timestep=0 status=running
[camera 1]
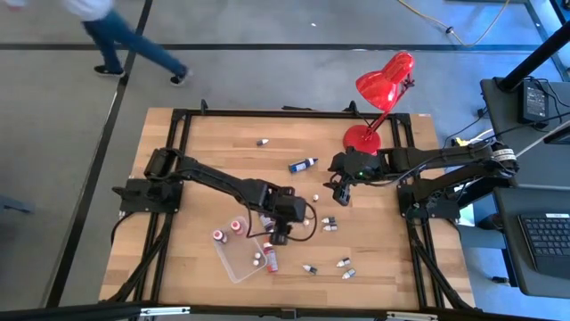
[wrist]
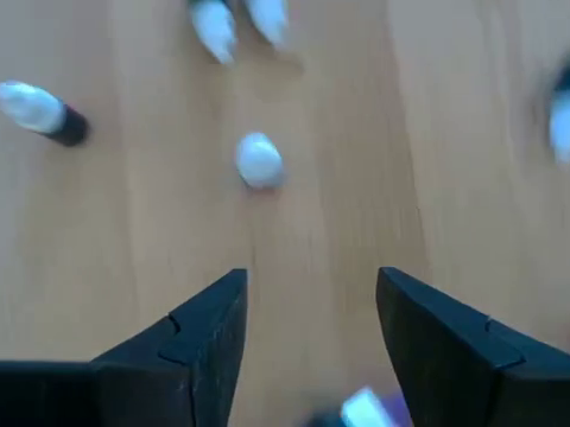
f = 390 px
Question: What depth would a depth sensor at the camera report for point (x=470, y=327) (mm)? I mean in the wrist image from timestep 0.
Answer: 71 millimeters

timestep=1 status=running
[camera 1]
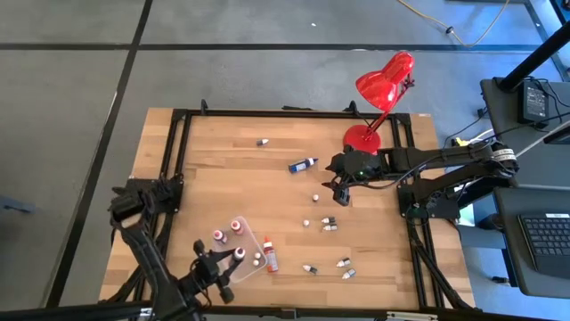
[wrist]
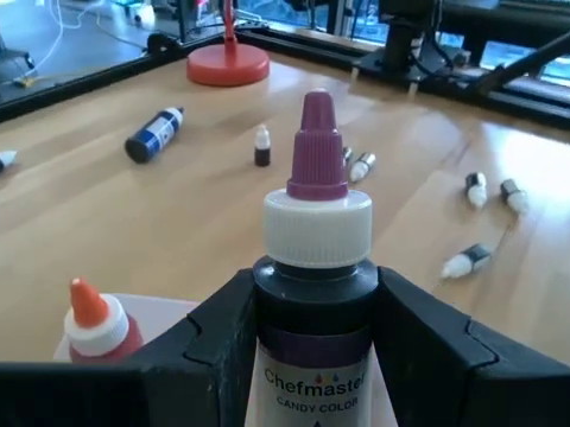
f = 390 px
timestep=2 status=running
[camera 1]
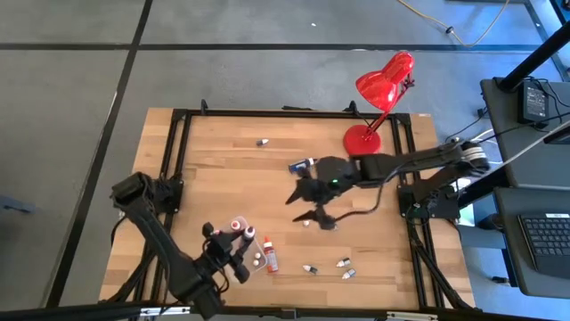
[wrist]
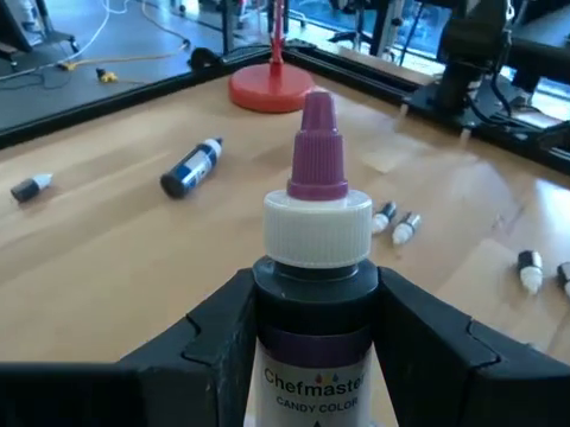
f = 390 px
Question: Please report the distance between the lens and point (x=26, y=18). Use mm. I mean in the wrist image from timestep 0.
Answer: 189 millimeters

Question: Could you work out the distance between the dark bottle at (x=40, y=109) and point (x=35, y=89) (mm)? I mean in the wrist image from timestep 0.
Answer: 8 millimeters

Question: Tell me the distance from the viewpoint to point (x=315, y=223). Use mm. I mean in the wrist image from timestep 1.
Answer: 88 millimeters

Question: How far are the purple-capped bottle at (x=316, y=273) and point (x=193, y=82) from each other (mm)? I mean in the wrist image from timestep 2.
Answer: 667 millimeters

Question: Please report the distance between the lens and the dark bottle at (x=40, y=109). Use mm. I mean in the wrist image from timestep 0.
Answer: 156 millimeters

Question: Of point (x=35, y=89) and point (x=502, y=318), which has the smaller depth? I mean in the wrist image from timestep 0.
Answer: point (x=35, y=89)

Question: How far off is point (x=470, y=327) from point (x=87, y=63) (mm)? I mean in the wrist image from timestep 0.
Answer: 202 millimeters

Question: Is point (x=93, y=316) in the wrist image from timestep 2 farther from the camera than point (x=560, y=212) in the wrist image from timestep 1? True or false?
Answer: false

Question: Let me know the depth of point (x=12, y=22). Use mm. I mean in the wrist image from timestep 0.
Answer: 188 millimeters

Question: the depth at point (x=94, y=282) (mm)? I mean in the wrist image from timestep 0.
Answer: 178 millimeters

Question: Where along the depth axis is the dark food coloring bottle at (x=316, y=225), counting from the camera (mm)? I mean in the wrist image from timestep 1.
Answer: 88 millimeters

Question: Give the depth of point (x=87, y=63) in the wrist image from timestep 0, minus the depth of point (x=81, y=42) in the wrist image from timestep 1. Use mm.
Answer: -3478 millimeters

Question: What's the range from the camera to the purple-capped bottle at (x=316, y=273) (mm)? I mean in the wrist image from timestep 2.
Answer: 92 millimeters

